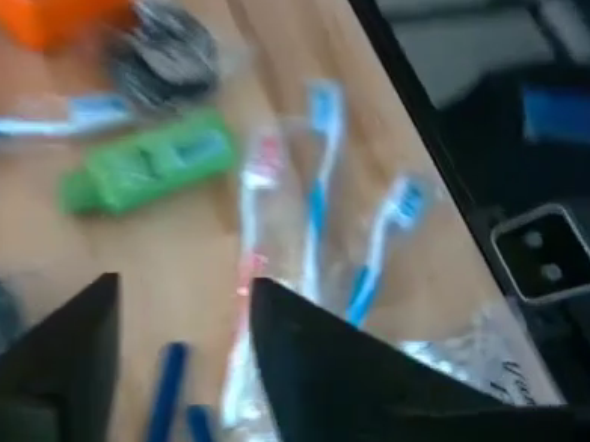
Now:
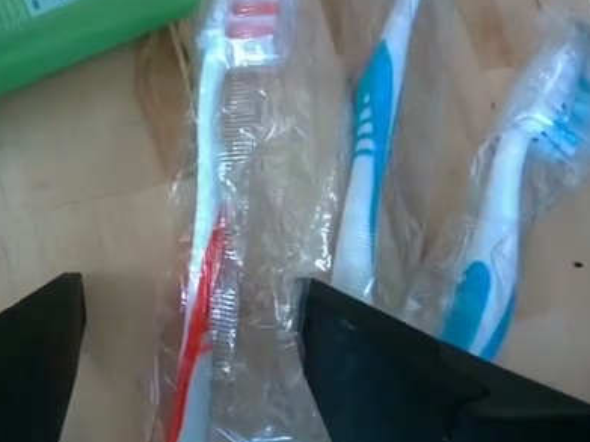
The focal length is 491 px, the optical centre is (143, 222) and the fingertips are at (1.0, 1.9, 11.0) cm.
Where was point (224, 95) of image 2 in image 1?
[255, 200]
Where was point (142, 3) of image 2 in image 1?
[215, 164]
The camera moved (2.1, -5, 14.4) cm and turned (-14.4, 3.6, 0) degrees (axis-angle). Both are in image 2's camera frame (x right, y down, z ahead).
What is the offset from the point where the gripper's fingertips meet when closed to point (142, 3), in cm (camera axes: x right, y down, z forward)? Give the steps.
Same point in image 1: (215, 164)
Lens distortion: small
Corrected for the turn = (215, 164) rotated by (14.4, -3.6, 0) degrees = (187, 33)
Shift in x = 187 - 142 = 45 px
Pixels from centre = 187 - 143 = 44 px
Depth = (focal length * move right - pixels from centre * move ahead) / shift = (491 * 2.1 - 44 * 14.4) / 45 = (1031.1 - 633.6) / 45 = 397.5 / 45 = 8.8 cm
Right of the camera = (x - centre x) * depth / focal length = (142 - 143) * 8.8 / 491 = 0.0 cm
Down from the camera = (y - centre y) * depth / focal length = (3 - 222) * 8.8 / 491 = -3.9 cm
From the fingertips = (right, down, depth) - fingertips = (0.0, -3.9, 8.8) - (1.0, 1.9, 11.0) = (-1.0, -5.8, -2.2) cm
Between the fingers? no
